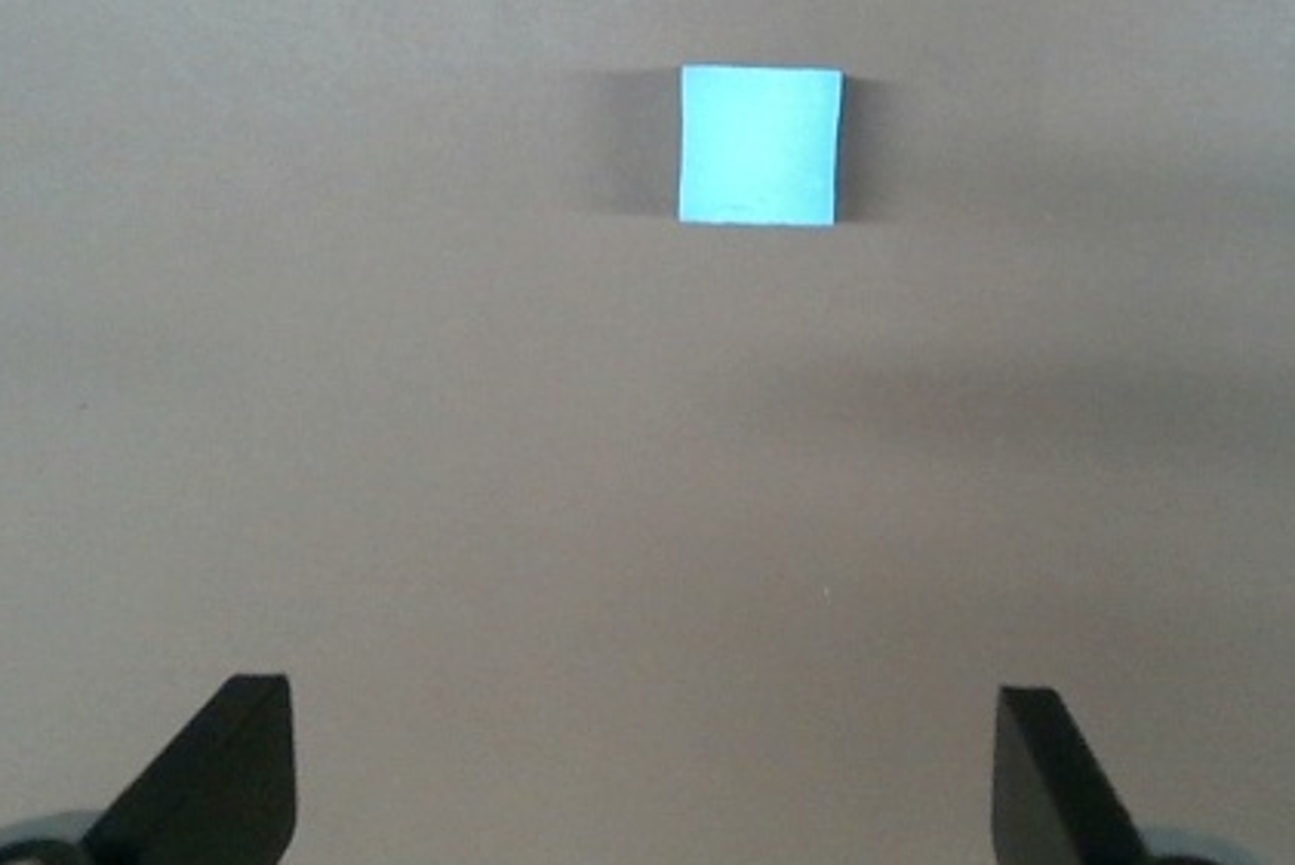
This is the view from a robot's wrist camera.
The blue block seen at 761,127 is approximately six centimetres in width.
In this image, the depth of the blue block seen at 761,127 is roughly forty-five centimetres.
